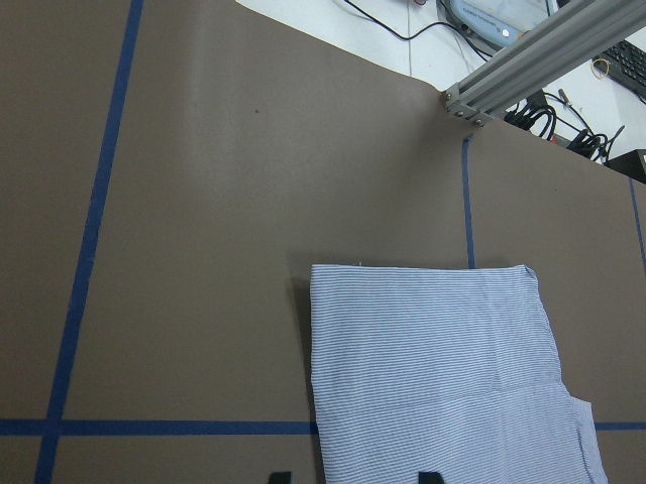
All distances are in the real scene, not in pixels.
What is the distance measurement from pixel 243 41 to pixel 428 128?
9.43 inches

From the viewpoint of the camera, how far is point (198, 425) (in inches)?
13.74

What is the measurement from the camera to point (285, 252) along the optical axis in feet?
1.40

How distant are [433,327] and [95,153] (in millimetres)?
352

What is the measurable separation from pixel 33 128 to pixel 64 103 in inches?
1.24

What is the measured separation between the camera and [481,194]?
0.59 m

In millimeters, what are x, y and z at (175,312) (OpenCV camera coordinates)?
(-114, 52, 362)

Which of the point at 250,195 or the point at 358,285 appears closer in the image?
the point at 250,195

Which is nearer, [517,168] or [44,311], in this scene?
[44,311]

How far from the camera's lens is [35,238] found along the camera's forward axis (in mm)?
328

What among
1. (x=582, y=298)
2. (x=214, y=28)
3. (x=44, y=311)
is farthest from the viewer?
(x=582, y=298)

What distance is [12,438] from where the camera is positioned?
292mm

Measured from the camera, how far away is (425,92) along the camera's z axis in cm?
58.5

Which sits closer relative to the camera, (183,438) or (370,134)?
(183,438)

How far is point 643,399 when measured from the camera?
0.65 metres

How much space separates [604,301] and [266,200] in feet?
1.71

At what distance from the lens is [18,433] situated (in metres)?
0.29

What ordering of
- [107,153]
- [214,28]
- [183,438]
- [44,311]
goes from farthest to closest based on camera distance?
[214,28] > [107,153] > [183,438] > [44,311]

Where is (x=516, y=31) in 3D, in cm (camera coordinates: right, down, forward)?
(36.2, -40.1, 88.1)

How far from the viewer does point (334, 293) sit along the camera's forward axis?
436 millimetres

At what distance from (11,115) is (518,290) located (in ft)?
1.77

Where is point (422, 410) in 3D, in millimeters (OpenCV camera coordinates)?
(95, 160, 450)

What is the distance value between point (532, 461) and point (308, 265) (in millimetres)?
329
